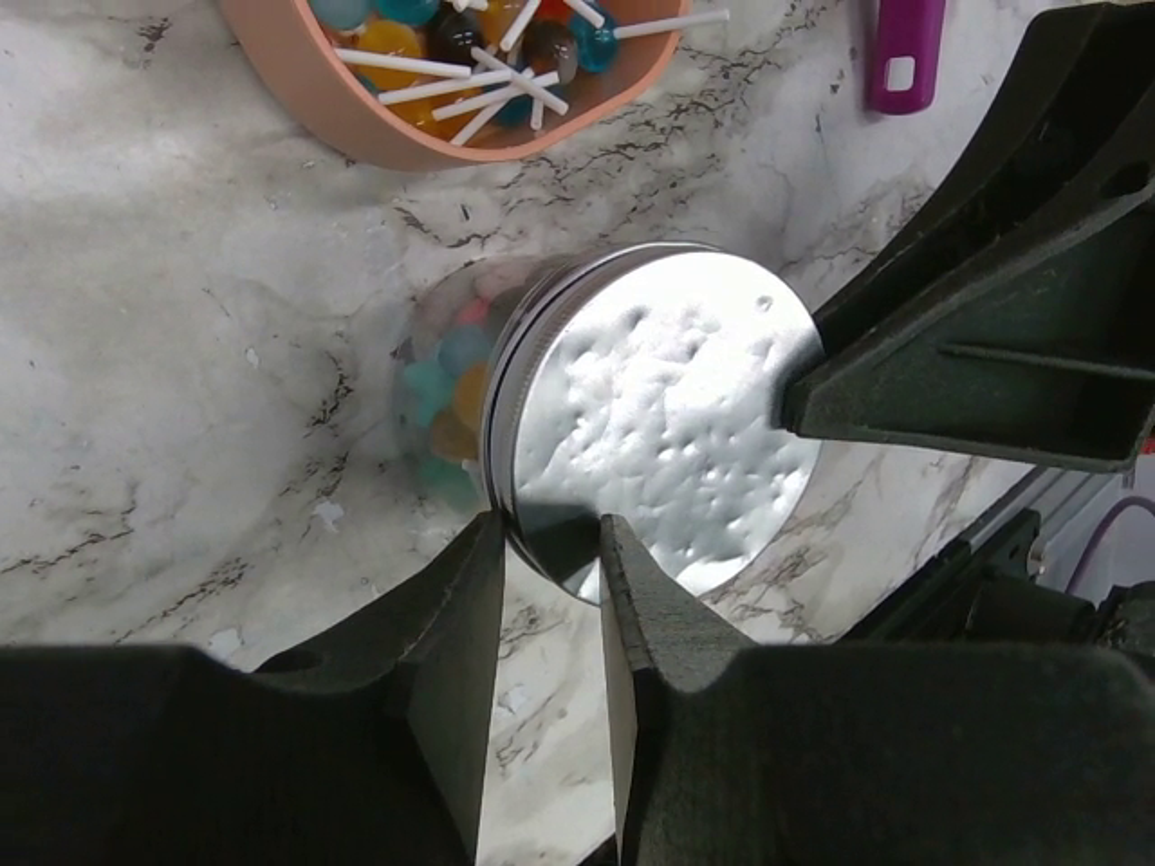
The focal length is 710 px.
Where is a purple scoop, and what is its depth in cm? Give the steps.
Pixel: (905, 76)
Endpoints: (875, 52), (936, 60)
Size in pixels = sqrt((936 - 875)**2 + (60 - 52)**2) = 62 px
True size ~ 2.3 cm
Distance = focal length * true size / size in pixels = 710 * 2.3 / 62 = 26.3 cm
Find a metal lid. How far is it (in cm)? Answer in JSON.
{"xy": [646, 365], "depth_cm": 14.3}
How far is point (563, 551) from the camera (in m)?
0.15
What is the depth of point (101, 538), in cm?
15.2
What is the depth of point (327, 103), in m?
0.14
